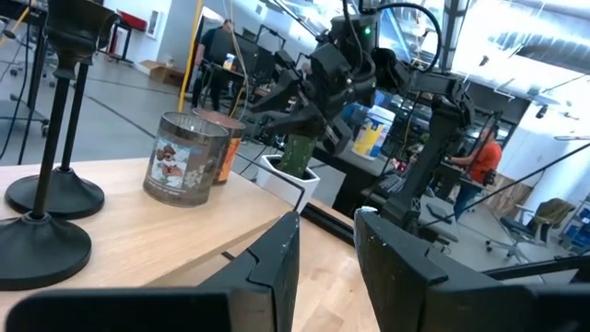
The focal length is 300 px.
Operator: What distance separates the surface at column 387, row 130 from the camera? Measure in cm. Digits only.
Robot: 125.3
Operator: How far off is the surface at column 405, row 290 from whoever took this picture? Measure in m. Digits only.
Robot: 0.067
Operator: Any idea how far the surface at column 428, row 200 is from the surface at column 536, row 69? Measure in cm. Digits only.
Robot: 490.2
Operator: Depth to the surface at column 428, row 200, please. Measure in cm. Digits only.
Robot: 133.5
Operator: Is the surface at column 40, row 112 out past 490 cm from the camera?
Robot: No
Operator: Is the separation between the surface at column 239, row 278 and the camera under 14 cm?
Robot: Yes
